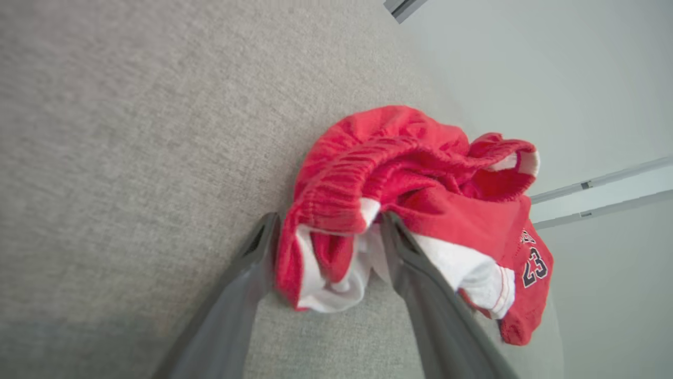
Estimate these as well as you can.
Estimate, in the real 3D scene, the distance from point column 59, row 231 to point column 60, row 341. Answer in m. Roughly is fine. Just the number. 0.03
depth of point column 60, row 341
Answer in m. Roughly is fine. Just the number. 0.06
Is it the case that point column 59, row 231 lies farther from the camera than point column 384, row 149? nope
